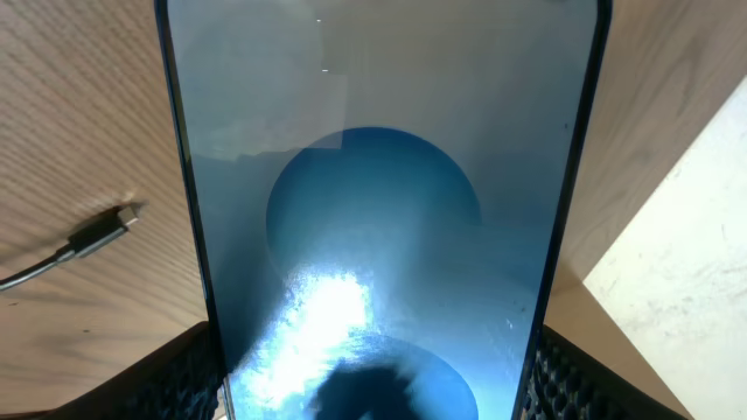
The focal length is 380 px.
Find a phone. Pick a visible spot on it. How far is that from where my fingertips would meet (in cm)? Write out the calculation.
Where the fingertips would meet: pixel (372, 344), depth ~ 9.5 cm
Phone: pixel (382, 116), depth ~ 6.8 cm
Ahead = object depth - fingertip depth = 6.8 - 9.5 = -2.7 cm
Right of the fingertips ~ 0.2 cm
Down from the fingertips ~ -5.1 cm
Straight-line distance = sqrt(ahead**2 + right**2 + down**2) = sqrt((-2.7)**2 + 0.2**2 + (-5.1)**2) = 5.8 cm
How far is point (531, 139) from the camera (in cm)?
6.9
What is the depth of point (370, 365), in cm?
8.8
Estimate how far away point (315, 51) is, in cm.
6.5
